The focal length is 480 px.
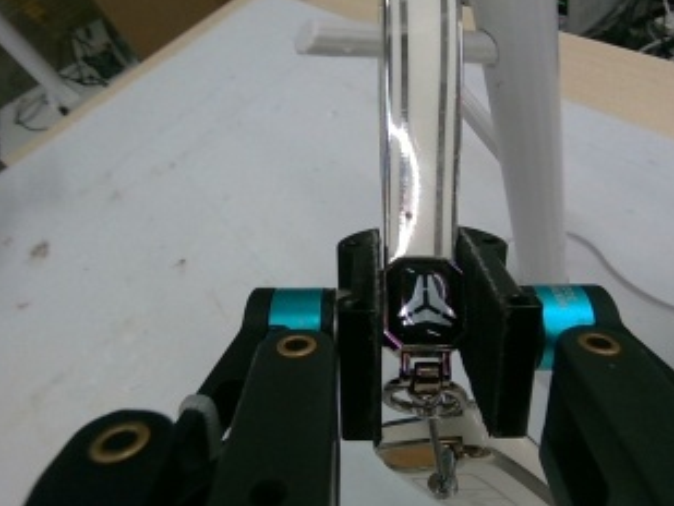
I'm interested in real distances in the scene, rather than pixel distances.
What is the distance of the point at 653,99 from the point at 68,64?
2385 millimetres

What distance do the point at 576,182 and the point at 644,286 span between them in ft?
0.24

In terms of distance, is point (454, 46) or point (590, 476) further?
point (454, 46)

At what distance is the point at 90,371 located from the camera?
0.977 ft

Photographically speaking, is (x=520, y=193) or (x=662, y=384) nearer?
(x=662, y=384)

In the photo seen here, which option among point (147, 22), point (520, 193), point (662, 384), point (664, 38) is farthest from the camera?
point (147, 22)

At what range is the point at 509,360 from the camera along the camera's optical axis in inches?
2.90

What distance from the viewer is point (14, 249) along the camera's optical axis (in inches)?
16.42

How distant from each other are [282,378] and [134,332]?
0.891 ft

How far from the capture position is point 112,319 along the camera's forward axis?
31.9cm

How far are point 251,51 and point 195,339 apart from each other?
1.045 feet

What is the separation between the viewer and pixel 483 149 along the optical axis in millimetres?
285

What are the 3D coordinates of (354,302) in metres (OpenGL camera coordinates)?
(0.003, -0.008, -0.080)

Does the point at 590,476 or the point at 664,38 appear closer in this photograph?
the point at 590,476

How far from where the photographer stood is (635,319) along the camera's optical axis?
0.597ft

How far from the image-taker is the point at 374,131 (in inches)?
13.11

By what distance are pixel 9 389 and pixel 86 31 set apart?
7.605ft

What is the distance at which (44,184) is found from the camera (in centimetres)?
46.8

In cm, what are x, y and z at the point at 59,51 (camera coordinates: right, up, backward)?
(-123.1, 90.1, -218.5)

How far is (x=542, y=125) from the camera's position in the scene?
133mm

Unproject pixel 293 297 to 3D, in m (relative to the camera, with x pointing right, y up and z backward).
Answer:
(-0.007, -0.008, -0.084)

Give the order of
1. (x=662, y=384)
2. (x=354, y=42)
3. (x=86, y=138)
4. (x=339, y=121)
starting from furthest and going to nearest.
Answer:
(x=86, y=138), (x=339, y=121), (x=354, y=42), (x=662, y=384)

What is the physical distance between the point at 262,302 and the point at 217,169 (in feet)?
1.02
